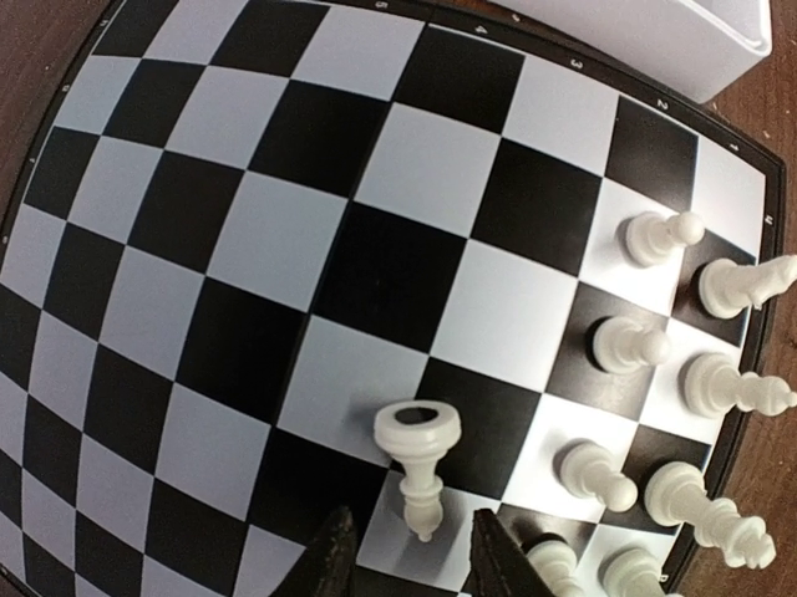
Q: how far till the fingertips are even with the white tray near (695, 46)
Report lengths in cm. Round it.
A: Looks like 6 centimetres.
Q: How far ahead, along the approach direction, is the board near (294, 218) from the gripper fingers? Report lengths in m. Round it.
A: Looks like 0.04 metres.
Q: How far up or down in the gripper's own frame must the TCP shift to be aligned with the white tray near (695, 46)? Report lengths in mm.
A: For the arm to point straight at the white tray near (695, 46), its up/down shift in the tool frame is 126 millimetres up.
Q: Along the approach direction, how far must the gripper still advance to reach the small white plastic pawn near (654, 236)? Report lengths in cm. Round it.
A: 3 centimetres along the approach axis.
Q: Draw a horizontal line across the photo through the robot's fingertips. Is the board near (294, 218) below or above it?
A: In the photo, the board near (294, 218) is above the robot's fingertips.
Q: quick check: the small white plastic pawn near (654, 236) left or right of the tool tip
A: right
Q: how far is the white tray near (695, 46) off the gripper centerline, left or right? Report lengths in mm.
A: Roughly 92 millimetres to the right for the white tray near (695, 46).
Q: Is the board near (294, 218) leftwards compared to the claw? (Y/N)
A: Y
